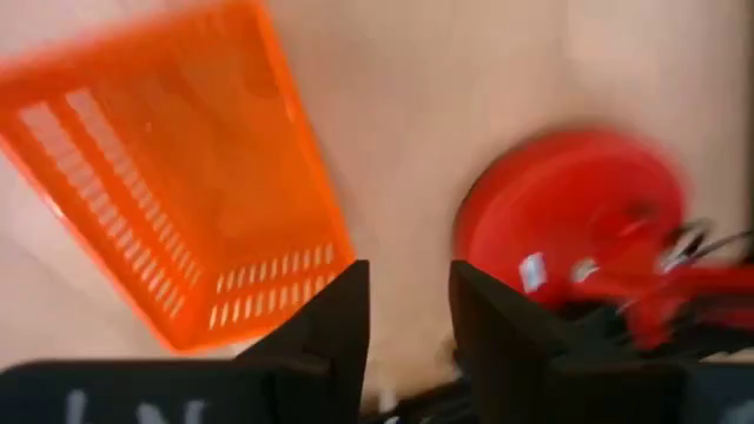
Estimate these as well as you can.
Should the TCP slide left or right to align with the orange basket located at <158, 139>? Left
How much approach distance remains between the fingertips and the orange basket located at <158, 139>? Approx. 10.5 cm
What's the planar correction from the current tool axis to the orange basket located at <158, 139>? Left: 12.6 cm / up: 2.2 cm
